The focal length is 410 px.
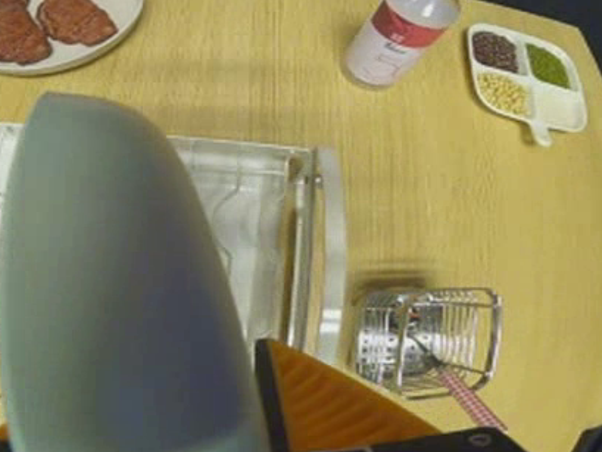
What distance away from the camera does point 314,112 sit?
396mm

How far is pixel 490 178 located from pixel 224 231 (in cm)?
30.6

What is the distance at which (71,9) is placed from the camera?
32.6cm

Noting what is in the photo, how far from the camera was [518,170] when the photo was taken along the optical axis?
455mm

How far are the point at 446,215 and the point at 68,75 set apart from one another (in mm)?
406

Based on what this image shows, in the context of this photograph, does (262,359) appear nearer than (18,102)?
Yes

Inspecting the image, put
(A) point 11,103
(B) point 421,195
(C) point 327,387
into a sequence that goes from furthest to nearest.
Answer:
(B) point 421,195, (A) point 11,103, (C) point 327,387

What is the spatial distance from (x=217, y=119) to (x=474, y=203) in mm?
287

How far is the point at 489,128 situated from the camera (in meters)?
0.45

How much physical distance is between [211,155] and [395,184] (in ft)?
0.60

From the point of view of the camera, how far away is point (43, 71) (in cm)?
30.7

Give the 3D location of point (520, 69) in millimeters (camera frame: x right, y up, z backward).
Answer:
(318, 196, -488)

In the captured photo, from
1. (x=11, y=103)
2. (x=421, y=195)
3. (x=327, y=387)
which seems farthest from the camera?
(x=421, y=195)

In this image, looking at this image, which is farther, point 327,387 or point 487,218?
point 487,218

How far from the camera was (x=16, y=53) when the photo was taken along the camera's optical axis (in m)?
0.30

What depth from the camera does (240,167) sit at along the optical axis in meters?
0.35

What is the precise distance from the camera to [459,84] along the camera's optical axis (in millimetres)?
454

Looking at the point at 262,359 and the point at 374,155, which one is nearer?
the point at 262,359

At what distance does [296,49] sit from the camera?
16.07 inches

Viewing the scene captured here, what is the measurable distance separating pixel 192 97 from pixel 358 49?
0.17 meters

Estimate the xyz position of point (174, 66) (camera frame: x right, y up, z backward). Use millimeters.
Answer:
(-118, 156, -363)

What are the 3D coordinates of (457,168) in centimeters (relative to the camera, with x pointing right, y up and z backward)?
(17.4, 5.7, -42.9)

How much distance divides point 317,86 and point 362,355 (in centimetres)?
26.1
